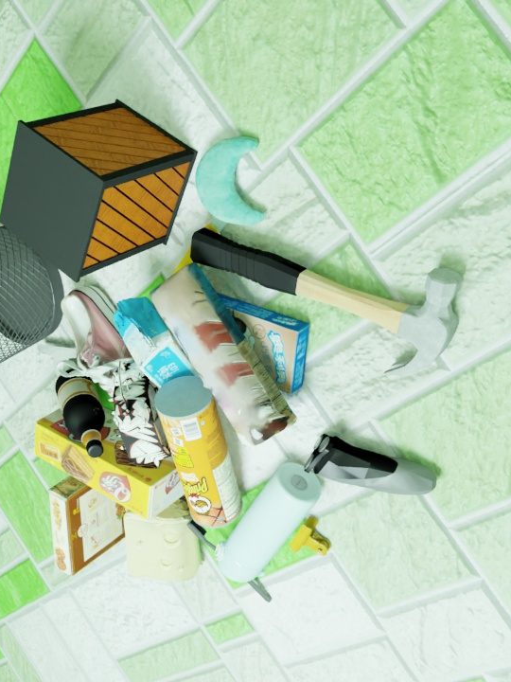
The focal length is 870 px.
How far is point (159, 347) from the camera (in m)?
1.094
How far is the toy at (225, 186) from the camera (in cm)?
103.1
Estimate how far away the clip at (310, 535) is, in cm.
115.3
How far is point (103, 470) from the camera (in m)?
1.253
